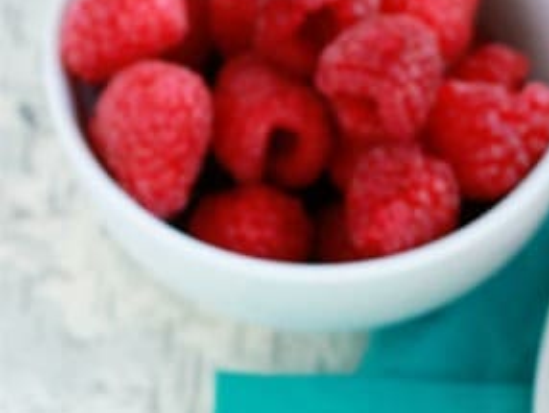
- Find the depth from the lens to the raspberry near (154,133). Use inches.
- About 19.1 inches from the camera.
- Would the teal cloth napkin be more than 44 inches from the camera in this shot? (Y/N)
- N.
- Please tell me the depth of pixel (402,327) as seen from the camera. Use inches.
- It's about 20.6 inches away.
